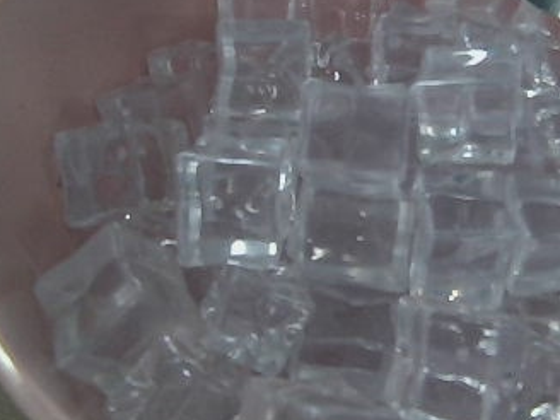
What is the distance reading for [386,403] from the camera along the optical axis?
6.01 inches

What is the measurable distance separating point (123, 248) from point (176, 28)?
0.083 meters

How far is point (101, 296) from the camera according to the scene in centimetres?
15.9

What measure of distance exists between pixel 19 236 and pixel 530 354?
4.14 inches

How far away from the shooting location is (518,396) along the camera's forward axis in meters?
0.157

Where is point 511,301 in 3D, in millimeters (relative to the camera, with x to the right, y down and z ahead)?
(50, 20, 170)

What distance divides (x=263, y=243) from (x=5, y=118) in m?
0.060

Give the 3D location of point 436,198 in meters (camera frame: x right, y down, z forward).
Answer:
(0.035, -0.002, 0.175)

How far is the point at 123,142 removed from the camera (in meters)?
0.191

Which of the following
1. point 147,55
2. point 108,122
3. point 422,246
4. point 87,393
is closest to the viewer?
point 87,393

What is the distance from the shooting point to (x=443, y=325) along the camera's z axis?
0.162 m

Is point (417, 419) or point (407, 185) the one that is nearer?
point (417, 419)

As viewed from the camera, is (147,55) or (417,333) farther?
(147,55)

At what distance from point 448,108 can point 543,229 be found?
36 mm

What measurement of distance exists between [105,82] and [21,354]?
0.096m

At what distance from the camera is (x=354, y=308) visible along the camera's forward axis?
17.1 centimetres

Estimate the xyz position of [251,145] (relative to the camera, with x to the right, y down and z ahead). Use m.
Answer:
(-0.006, -0.014, 0.178)

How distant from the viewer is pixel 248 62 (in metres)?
0.204

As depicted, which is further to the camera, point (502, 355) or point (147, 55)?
point (147, 55)

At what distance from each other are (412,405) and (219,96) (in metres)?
0.090

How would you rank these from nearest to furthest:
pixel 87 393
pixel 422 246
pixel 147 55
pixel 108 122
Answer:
1. pixel 87 393
2. pixel 422 246
3. pixel 108 122
4. pixel 147 55

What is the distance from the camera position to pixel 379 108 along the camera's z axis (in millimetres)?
183

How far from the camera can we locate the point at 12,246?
6.34 inches
